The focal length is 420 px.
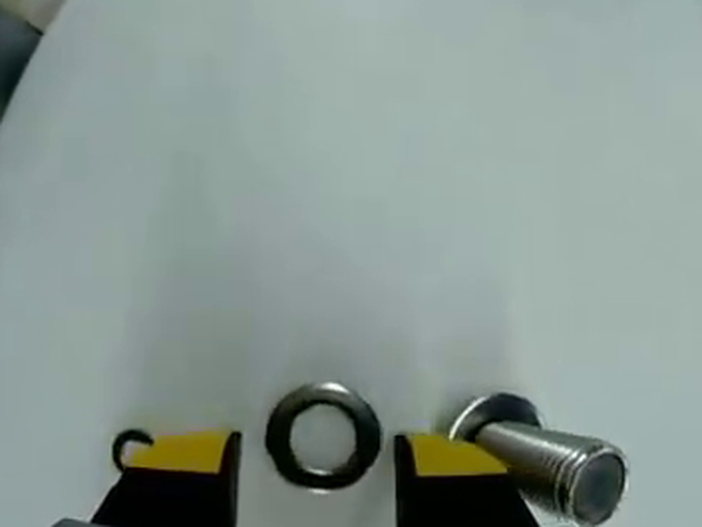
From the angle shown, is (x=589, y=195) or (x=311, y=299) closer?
(x=311, y=299)

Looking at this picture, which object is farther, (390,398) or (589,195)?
(589,195)

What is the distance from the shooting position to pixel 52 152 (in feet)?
0.459

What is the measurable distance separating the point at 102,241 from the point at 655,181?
24.2cm

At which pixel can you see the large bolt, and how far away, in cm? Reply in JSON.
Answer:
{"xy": [543, 470], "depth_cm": 7.5}

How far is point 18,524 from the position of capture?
10.1cm

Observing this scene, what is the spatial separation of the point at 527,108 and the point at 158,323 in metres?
0.170

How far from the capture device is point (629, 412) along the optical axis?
0.135 meters

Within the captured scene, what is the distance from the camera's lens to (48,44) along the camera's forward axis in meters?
0.154

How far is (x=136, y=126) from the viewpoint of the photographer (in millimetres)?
145

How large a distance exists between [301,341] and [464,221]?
0.231 feet

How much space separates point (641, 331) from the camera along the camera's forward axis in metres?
0.144

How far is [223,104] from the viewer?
0.495 ft

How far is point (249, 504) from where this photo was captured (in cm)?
11.6

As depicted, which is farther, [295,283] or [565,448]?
[295,283]

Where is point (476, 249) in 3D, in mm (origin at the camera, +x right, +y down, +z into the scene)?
(44, -5, 145)

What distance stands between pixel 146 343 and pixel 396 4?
18.1cm

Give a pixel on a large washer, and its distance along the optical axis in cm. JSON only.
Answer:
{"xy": [323, 438], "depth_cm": 12.4}

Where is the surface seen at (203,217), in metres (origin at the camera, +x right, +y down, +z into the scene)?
(-0.050, -0.016, 0.138)
